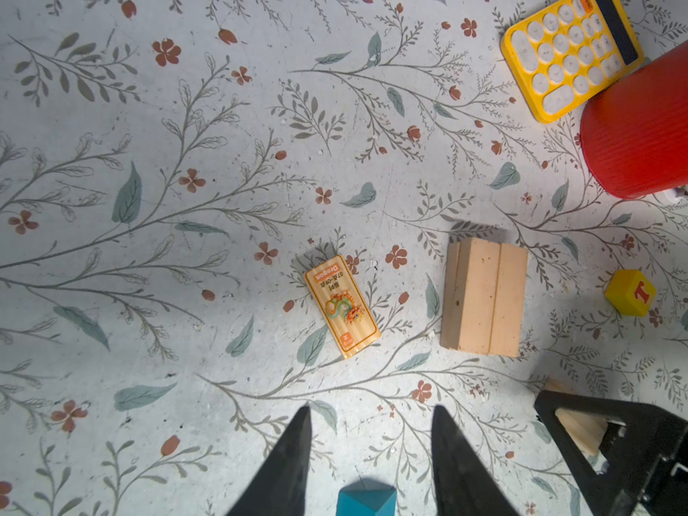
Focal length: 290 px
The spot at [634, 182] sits 23.6 centimetres from the camera.
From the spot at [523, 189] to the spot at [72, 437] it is 34.9 centimetres.
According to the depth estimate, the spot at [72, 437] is 17.5 centimetres from the camera.
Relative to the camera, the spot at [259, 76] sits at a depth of 20.8 centimetres.
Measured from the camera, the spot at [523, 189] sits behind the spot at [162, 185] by 5.0 centimetres.
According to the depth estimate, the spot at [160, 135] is 19.4 centimetres from the camera.
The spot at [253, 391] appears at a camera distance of 19.3 centimetres.
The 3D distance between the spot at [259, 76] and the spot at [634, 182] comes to 32.4 centimetres.
